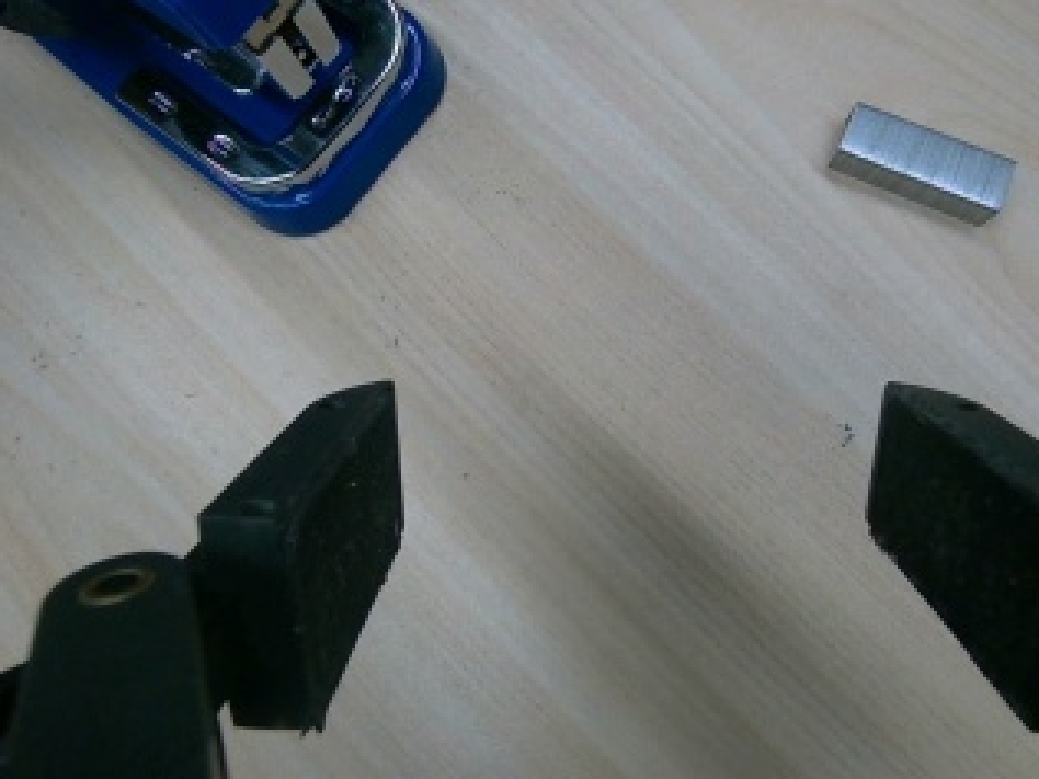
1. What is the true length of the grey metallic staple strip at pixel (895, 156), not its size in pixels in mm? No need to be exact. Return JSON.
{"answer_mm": 35}
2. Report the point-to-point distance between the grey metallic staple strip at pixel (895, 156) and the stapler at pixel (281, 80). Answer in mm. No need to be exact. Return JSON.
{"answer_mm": 126}
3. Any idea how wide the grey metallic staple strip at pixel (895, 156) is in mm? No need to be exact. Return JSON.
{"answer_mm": 15}
